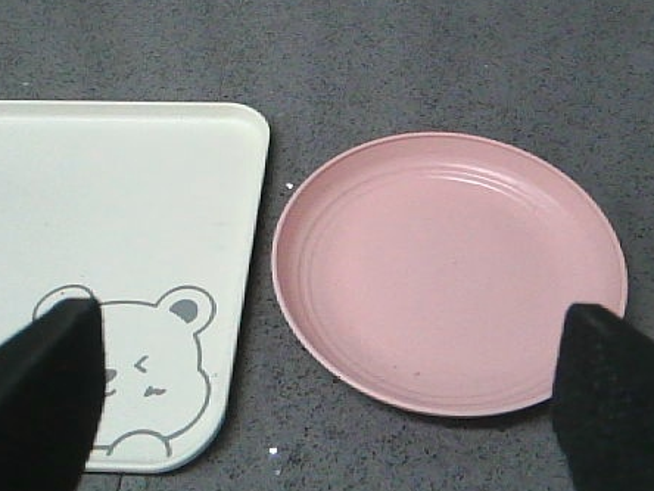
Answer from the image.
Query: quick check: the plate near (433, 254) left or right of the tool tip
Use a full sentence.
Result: Relative to the gripper, the plate near (433, 254) is on the right.
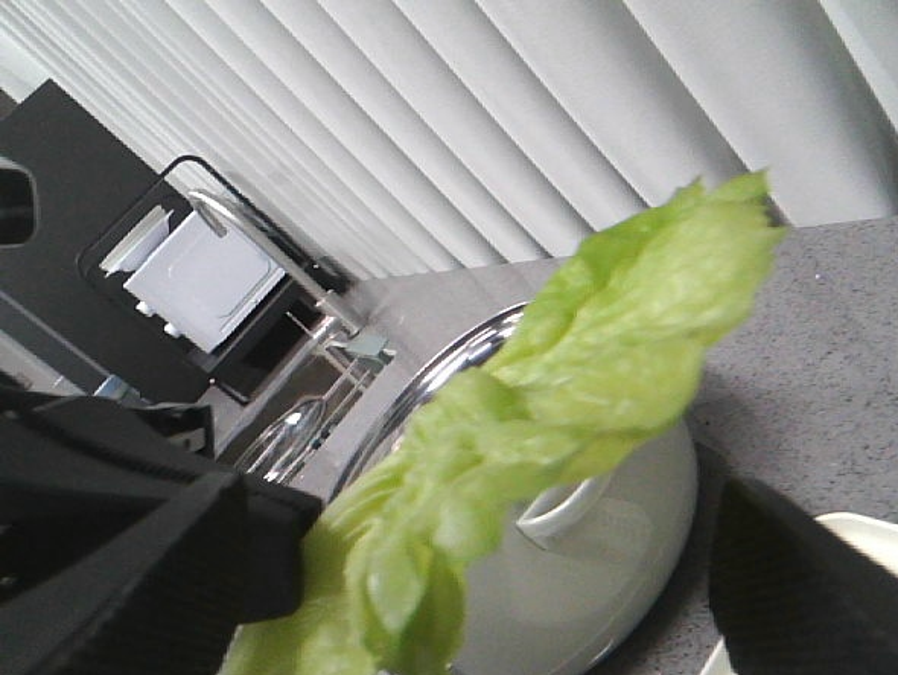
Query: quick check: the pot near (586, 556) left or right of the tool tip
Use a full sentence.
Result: Relative to the gripper, the pot near (586, 556) is on the right.
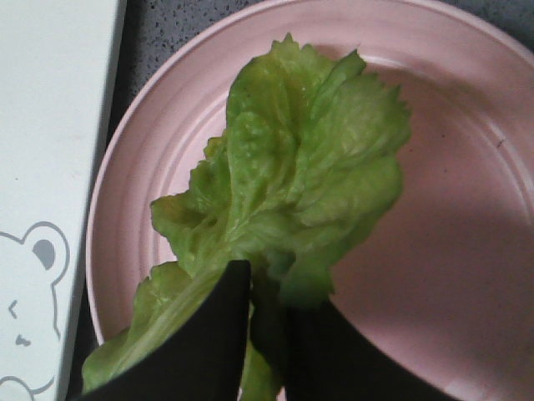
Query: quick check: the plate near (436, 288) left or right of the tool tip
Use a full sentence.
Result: Relative to the gripper, the plate near (436, 288) is on the right.
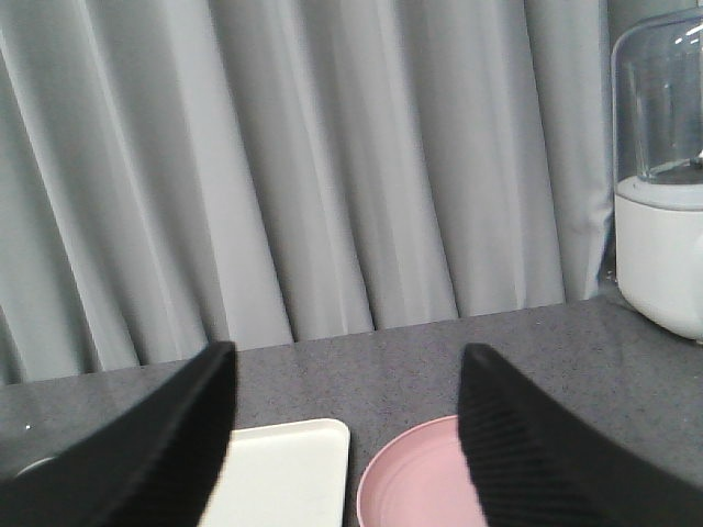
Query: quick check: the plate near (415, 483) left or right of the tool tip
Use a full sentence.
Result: Relative to the gripper, the plate near (415, 483) is on the right.
